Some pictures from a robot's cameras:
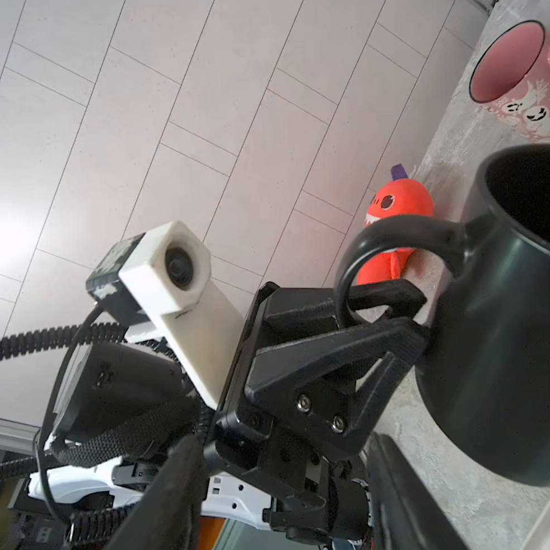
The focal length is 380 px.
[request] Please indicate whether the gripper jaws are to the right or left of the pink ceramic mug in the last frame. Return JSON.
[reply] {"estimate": "left"}
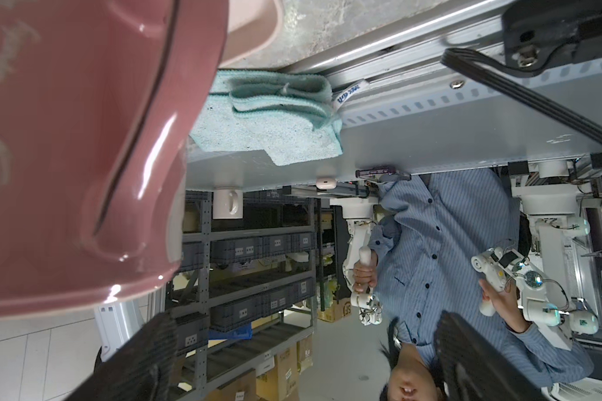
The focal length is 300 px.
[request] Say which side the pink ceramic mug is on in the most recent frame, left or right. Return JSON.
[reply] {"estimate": "left"}
